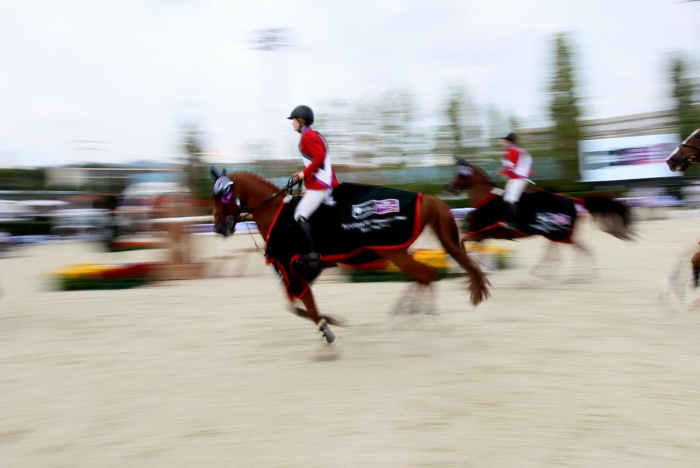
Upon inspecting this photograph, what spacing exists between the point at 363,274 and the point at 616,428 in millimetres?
7086

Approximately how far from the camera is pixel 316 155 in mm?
5907

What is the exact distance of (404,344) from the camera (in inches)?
245

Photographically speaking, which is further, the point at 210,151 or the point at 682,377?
the point at 210,151

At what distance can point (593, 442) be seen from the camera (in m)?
3.60

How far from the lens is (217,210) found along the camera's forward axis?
608 centimetres

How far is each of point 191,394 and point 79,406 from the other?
797 mm

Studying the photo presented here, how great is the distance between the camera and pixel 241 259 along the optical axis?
12173 mm

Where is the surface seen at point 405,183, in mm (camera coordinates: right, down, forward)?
(2931, -2676, 31978)

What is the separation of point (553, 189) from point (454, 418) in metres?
34.0

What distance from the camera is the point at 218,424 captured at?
431cm

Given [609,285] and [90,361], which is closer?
[90,361]

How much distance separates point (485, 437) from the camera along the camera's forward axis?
12.4ft

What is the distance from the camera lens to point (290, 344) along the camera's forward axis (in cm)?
646

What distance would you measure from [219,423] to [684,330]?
179 inches

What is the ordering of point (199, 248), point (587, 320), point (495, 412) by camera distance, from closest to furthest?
point (495, 412)
point (587, 320)
point (199, 248)

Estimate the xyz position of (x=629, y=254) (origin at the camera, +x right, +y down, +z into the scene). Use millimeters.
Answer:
(5815, 434, 12432)

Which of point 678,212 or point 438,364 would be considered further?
point 678,212

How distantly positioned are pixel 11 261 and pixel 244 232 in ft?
27.5

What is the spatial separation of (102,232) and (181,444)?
60.5 ft

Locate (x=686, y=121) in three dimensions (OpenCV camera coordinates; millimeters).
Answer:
(25494, -8513, 44253)

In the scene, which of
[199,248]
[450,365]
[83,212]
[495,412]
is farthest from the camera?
[83,212]

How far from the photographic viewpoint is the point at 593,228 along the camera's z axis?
2058 cm
